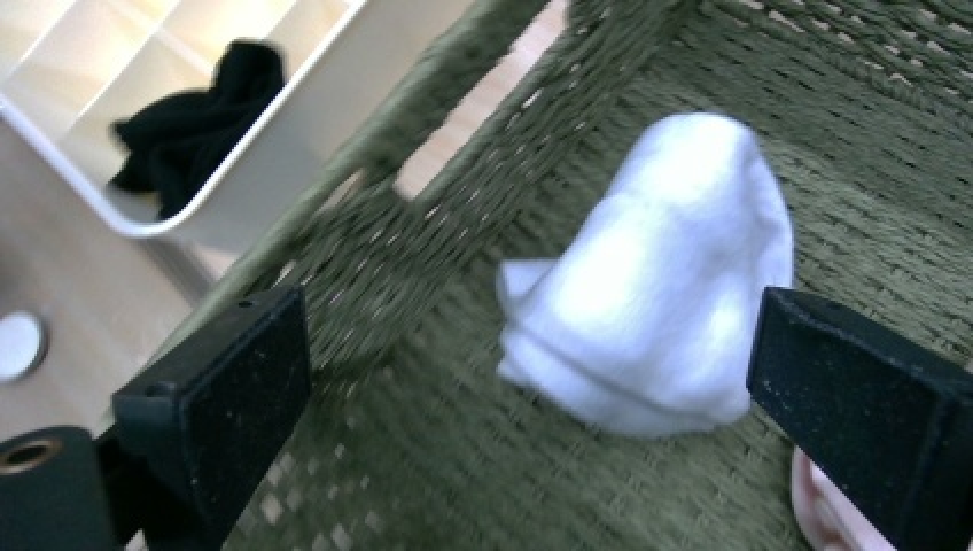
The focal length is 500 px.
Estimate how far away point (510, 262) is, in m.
0.20
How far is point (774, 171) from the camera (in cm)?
20.9
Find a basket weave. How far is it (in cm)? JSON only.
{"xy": [434, 462], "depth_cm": 21.1}
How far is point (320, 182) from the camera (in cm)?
12.3
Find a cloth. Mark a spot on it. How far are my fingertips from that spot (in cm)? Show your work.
Where the fingertips would meet: at (525, 304), depth ≈ 11.2 cm
Cloth: at (627, 338), depth ≈ 14.6 cm
Forward = object depth - fingertip depth = 14.6 - 11.2 = 3.4 cm
Right of the fingertips ≈ 3.3 cm
Down from the fingertips ≈ 1.2 cm
Straight-line distance = √(forward² + right² + down²) = √(3.4² + 3.3² + 1.2²) = 4.9 cm
